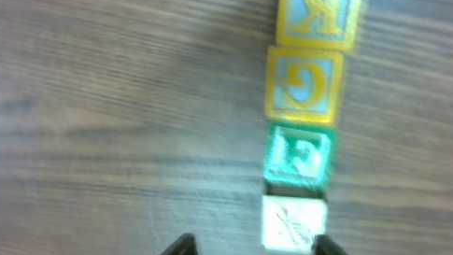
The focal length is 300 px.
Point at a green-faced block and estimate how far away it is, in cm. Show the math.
Location: (300, 145)
Edges: (266, 152), (330, 160)
Span in pixels = √((330 - 266)² + (160 - 152)²) = 64 px
Actual span ≈ 2.8 cm
Distance = focal length × actual span / span in pixels = 300 × 2.8 / 64 = 13.1 cm
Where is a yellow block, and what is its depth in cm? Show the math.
Location: (304, 71)
Edges: (267, 83), (341, 88)
Span in pixels = √((341 - 267)² + (88 - 83)²) = 74 px
Actual span ≈ 3.0 cm
Distance = focal length × actual span / span in pixels = 300 × 3.0 / 74 = 12.2 cm
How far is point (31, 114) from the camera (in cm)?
17.9
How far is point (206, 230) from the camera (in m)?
0.19
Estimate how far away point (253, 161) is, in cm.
17.1
